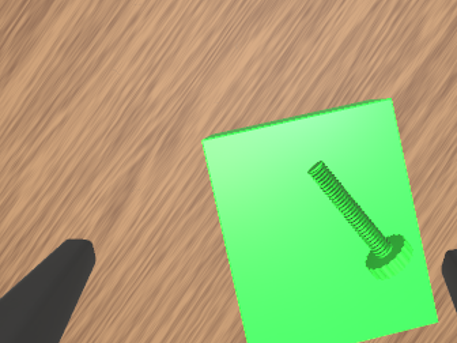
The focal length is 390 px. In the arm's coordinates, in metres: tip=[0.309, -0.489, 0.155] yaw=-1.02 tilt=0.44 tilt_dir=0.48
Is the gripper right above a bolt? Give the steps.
Bolt: at (384, 249)
Where the gripper would land: (265, 172)
Gap right in the image ~ 0.069 m
Gap up in the image ~ -0.040 m
Image right, in the arm's axes = (cos(yaw), sin(yaw)) = (cos(-1.02), sin(-1.02)) = (0.523, -0.852)
Image up, in the arm's axes = (-sin(yaw), cos(yaw)) = (0.852, 0.523)
Move = gap right * image right + gap up * image up = 0.069 * (0.523, -0.852) + (-0.040) * (0.852, 0.523) = (0.002, -0.080) m
New position = tip + move = (0.309, -0.489) + (0.002, -0.080) = (0.311, -0.569) m
Length of the move = sqrt(0.002**2 + (-0.080)**2) = 0.080 m
Lined up (within 0.02 m)? 0.080 >= 0.02, so no
